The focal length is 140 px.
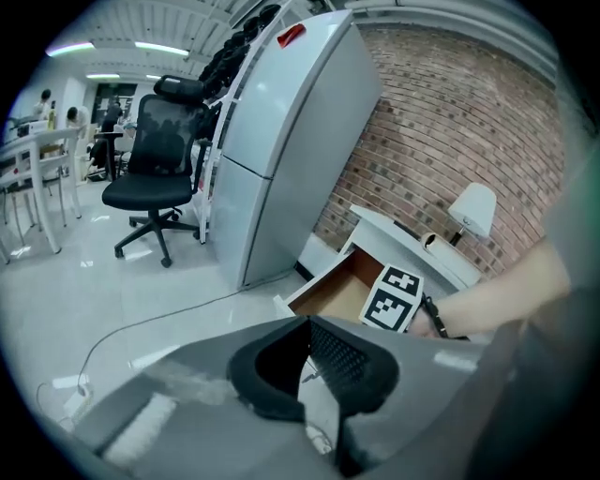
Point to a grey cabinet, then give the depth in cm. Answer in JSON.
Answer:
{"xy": [280, 141], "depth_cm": 44.0}

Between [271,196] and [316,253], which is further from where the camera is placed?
[316,253]

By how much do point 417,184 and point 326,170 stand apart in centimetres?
52.4

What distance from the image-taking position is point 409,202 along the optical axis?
26.72 inches

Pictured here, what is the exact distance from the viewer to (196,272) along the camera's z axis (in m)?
0.783

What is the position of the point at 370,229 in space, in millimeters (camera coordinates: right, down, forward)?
(180, -34, 350)

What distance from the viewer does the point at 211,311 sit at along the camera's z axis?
650 millimetres

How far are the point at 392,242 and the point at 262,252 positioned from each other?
64.4cm

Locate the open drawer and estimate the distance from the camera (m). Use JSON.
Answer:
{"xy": [333, 291], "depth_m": 0.436}

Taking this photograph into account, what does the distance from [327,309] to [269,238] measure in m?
0.486

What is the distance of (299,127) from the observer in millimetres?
448

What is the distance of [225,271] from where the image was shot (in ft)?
2.823

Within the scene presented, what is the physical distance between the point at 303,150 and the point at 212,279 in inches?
35.20

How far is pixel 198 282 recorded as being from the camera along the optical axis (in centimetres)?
73.8

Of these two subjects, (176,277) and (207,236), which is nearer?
(176,277)

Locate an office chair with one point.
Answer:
[155, 158]

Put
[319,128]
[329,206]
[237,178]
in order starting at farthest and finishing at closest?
[329,206]
[237,178]
[319,128]

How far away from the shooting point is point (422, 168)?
59.7cm

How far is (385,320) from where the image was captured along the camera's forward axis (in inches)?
6.88

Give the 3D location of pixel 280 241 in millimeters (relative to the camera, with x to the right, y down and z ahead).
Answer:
(-128, -3, 842)
